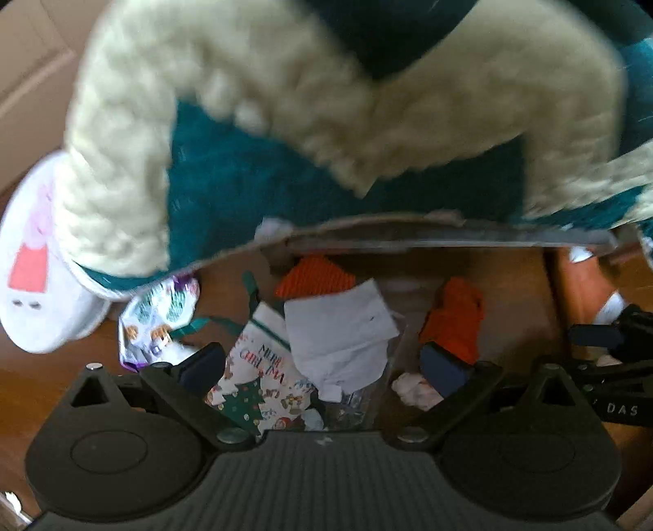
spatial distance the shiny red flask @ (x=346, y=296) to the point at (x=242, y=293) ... Not visible.
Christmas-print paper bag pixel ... (x=261, y=380)
